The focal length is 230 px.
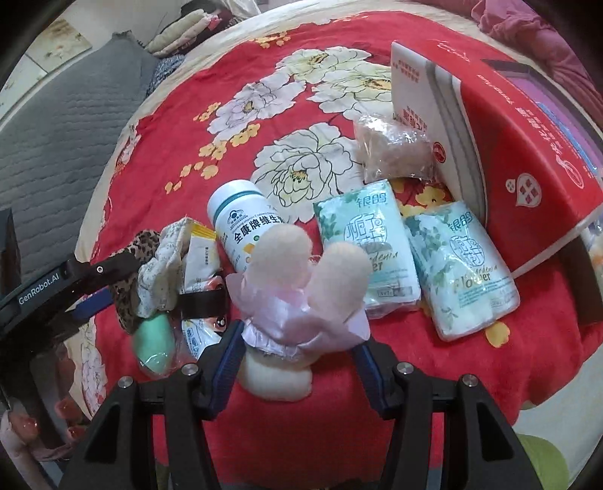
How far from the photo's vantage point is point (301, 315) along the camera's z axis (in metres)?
0.091

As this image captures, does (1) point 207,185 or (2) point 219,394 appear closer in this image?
(2) point 219,394

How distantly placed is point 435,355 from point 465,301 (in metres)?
0.034

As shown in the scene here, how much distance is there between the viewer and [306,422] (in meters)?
0.119

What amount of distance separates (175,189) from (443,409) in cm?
32.7

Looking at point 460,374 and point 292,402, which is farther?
point 292,402

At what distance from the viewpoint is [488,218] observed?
0.100m

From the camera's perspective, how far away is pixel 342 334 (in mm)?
93

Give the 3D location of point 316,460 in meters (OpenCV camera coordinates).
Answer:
(0.011, 0.123, 0.106)

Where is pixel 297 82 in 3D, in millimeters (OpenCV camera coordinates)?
(-2, -260, 257)

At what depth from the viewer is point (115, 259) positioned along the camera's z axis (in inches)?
5.43

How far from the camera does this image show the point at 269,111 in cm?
24.9

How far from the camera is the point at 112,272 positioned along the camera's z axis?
0.131 meters

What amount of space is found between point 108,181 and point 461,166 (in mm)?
716

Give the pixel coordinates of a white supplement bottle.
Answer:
[241, 222]

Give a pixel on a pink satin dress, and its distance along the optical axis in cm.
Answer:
(302,302), 9.3 cm

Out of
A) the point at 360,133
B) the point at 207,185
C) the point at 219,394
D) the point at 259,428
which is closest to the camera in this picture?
the point at 219,394

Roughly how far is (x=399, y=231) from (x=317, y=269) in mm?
58

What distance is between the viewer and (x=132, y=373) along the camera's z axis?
19.0cm
